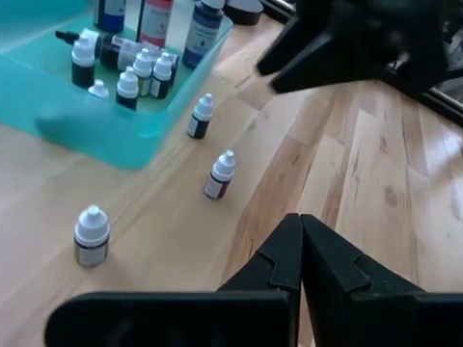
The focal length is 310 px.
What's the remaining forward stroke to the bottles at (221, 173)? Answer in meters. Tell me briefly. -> It's 0.152 m.
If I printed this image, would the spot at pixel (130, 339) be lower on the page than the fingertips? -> Yes.
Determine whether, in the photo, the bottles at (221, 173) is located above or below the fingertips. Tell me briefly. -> In the photo, the bottles at (221, 173) is above the fingertips.
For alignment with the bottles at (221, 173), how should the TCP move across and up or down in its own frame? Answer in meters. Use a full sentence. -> It's 0.056 m to the left and 0.032 m down in the gripper's frame.
